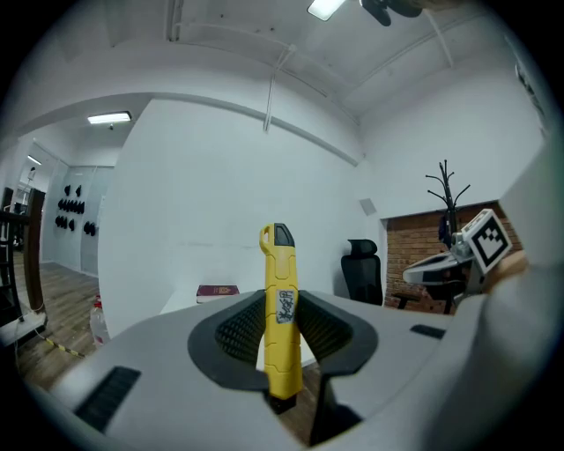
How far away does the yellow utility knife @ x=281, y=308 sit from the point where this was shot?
10.3 centimetres
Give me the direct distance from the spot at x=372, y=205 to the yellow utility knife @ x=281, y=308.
172.4 centimetres
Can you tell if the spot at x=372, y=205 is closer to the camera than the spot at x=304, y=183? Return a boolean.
false
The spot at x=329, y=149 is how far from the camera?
134.8 centimetres
